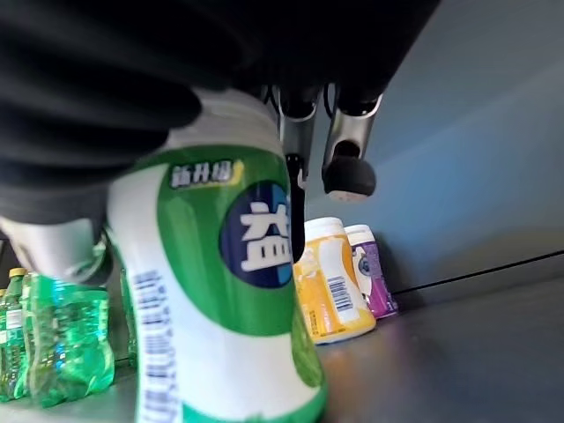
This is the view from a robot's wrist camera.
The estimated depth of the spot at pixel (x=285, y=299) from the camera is 8.0 cm.
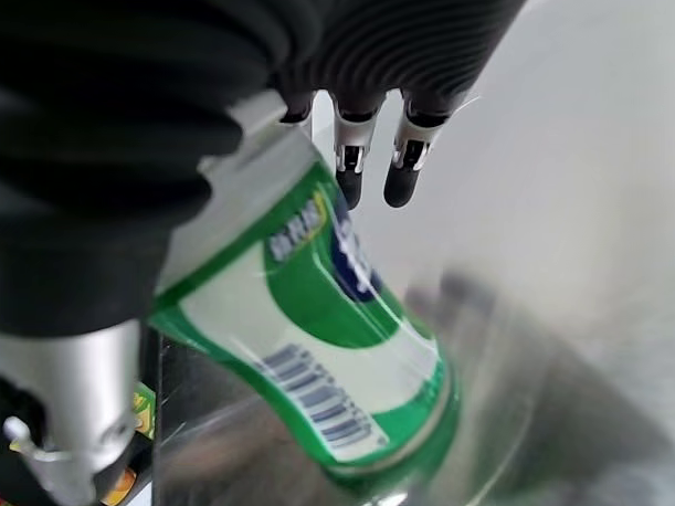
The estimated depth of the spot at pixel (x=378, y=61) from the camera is 7.5 cm.
